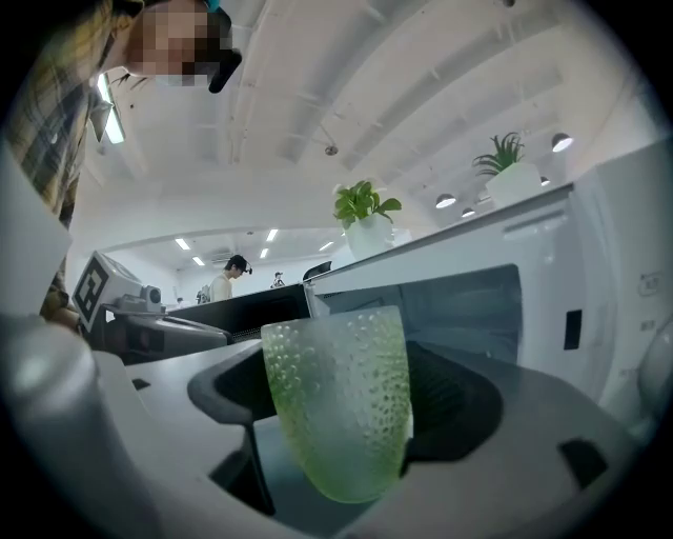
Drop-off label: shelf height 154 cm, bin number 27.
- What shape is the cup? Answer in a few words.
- Tapered with a rounded bottom
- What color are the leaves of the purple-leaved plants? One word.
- Green
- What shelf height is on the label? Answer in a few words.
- 154 cm
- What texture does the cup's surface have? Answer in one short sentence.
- It is covered in small raised bumps.
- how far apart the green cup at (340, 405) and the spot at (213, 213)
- Around 3.05m.
